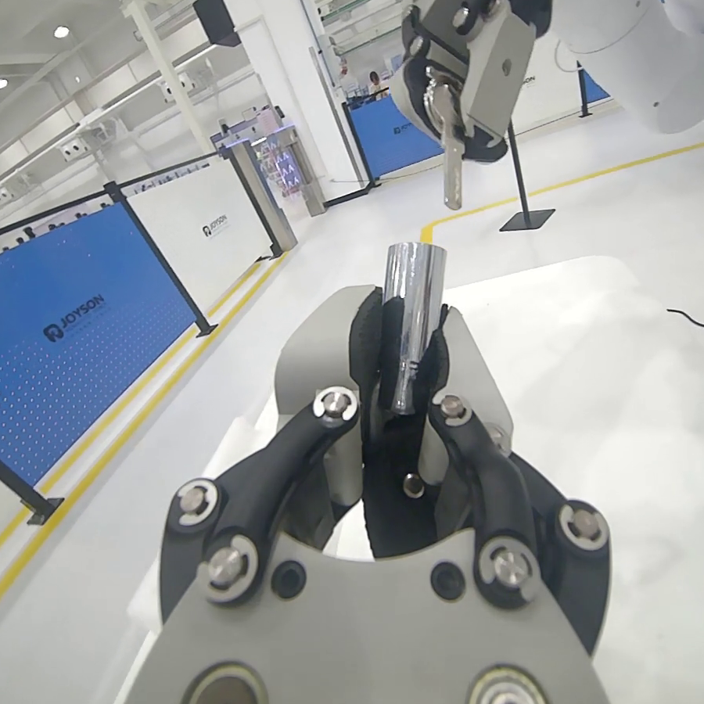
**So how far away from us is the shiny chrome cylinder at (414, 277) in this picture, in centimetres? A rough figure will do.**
11 centimetres.

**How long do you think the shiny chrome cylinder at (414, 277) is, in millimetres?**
51 millimetres.

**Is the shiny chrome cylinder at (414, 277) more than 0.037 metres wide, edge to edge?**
No.

